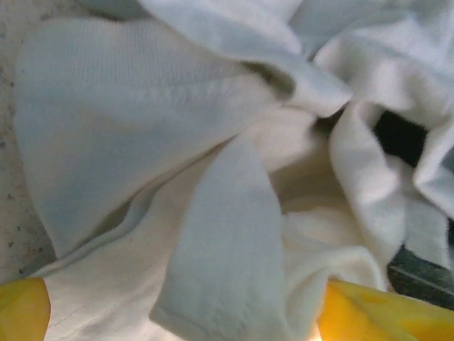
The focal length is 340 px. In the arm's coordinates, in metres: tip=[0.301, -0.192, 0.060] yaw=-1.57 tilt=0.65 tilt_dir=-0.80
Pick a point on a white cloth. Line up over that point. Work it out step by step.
White cloth: pixel (140, 112)
Going straight down, the gripper lands at: (181, 298)
Gap right in the picture ≈ -0.007 m
Gap up in the picture ≈ 0.051 m
Picture right, in the arm's axes = (cos(yaw), sin(yaw)) = (cos(-1.57), sin(-1.57)) = (0.001, -1.000)
Picture up, in the arm's axes = (-sin(yaw), cos(yaw)) = (1.000, 0.001)
Move = gap right × picture right + gap up × picture up = -0.007 × (0.001, -1.000) + 0.051 × (1.000, 0.001) = (0.051, 0.007) m
New position = tip + move = (0.301, -0.192) + (0.051, 0.007) = (0.352, -0.185) m
Distance to move = √(0.051² + 0.007²) = 0.051 m
Lined up to begin with (within 0.02 m)? 0.051 ≥ 0.02, so no
